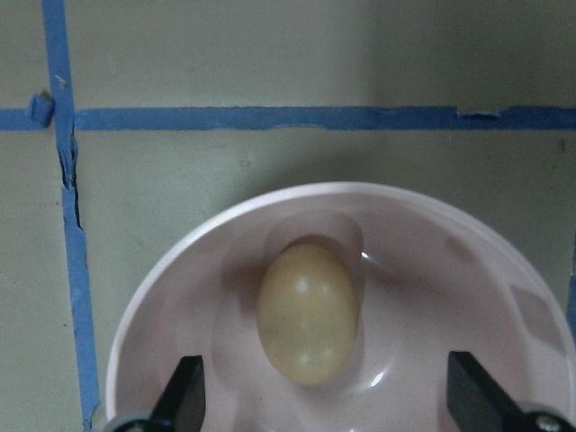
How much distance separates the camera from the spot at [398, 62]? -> 7.1 in
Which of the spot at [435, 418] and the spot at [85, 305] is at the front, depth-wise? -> the spot at [435, 418]
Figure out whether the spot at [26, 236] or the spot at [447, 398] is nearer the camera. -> the spot at [447, 398]
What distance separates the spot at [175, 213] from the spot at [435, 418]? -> 5.7 in
